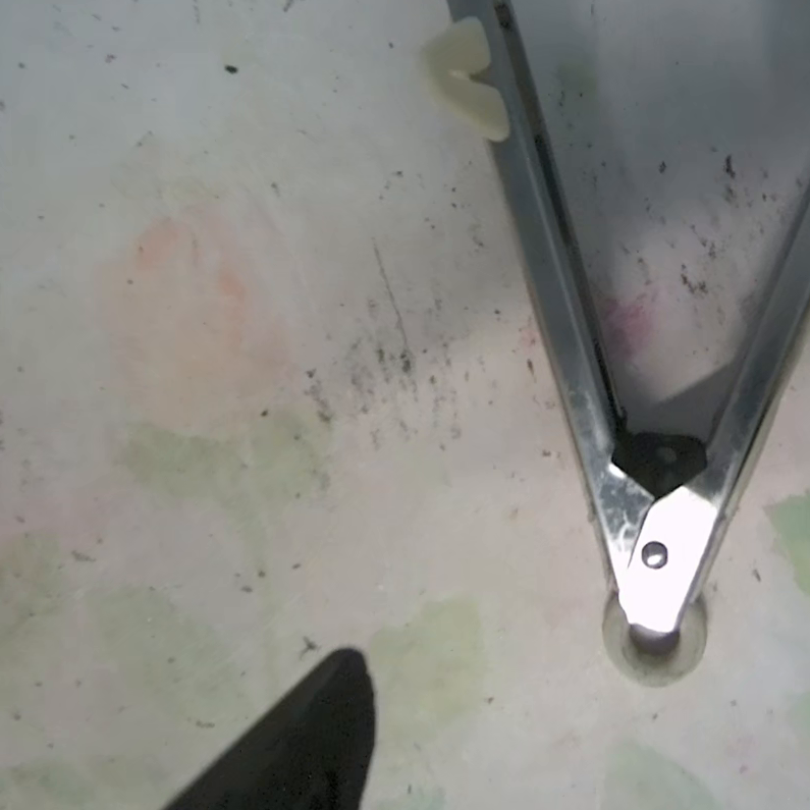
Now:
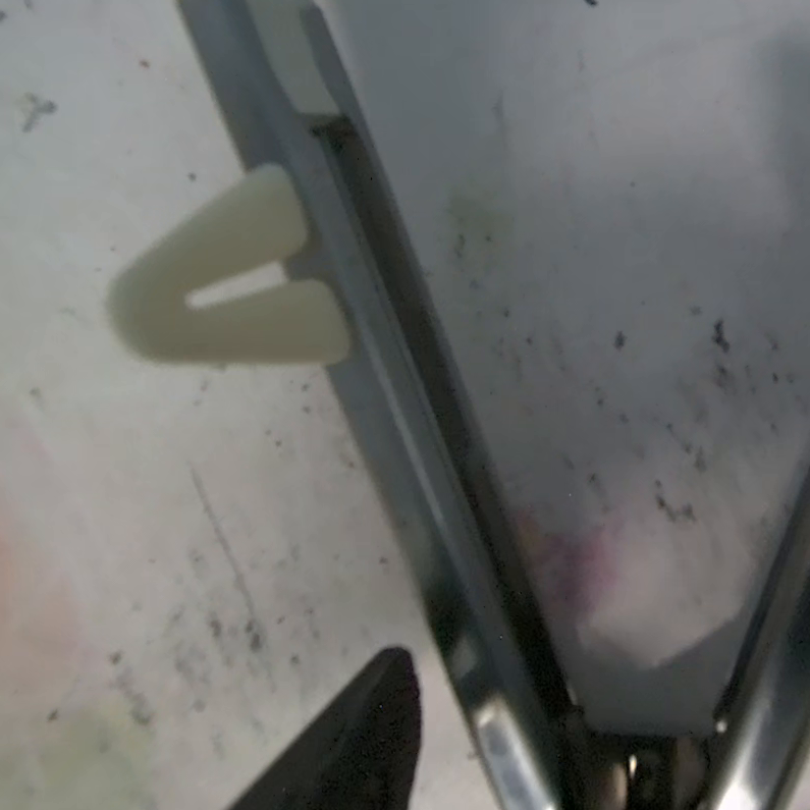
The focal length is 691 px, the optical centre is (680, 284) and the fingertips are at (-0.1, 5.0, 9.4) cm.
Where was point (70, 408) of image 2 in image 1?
[296, 197]
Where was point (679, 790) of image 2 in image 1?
[689, 458]
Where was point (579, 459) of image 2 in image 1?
[632, 247]
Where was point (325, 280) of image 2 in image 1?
[499, 89]
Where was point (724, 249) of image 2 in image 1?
[734, 108]
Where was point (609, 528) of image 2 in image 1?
[649, 295]
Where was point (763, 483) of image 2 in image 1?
[753, 269]
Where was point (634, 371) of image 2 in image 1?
[671, 188]
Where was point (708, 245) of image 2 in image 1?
[724, 105]
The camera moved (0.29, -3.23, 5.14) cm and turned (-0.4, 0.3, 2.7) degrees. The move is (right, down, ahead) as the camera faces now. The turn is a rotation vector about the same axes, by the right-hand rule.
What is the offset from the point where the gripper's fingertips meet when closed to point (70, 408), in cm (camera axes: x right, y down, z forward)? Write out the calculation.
In image 1: (296, 197)
Lens distortion: small
Corrected for the turn = (296, 197) rotated by (0.4, -0.3, -2.7) degrees = (287, 210)
Parallax in x = 287 - 70 = 217 px
Pixels from centre = 287 - 680 = -393 px
Depth = (focal length · move right - pixels from centre · move ahead) / parallax = (691 · 0.29 - (-393) · 5.14) / 217 = (200.39 - (-2020.02)) / 217 = 2220.41 / 217 = 10.2 cm
Right of the camera ≈ -9.1 cm
Down from the camera ≈ 1.7 cm
From the fingertips = (right, down, depth) - fingertips = (-9.1, 1.7, 10.2) - (-0.1, 5.0, 9.4) = (-9.0, -3.3, 0.8) cm
Between the fingers? no
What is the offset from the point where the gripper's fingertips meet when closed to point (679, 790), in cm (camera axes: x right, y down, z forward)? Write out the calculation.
In image 1: (689, 458)
Lens distortion: small
Corrected for the turn = (689, 458) rotated by (0.4, -0.3, -2.7) degrees = (693, 452)
Parallax in y = 452 - 790 = -338 px
Pixels from centre = 452 - 284 = 168 px
Depth = (focal length · move down - pixels from centre · move ahead) / parallax = (691 · (-3.23) - 168 · 5.14) / (-338) = (-2231.93 - 863.52) / (-338) = -3095.45 / (-338) = 9.2 cm
Right of the camera ≈ 0.0 cm
Down from the camera ≈ 6.3 cm
From the fingertips = (right, down, depth) - fingertips = (0.0, 6.3, 9.2) - (-0.1, 5.0, 9.4) = (0.1, 1.3, -0.2) cm
Between the fingers? yes
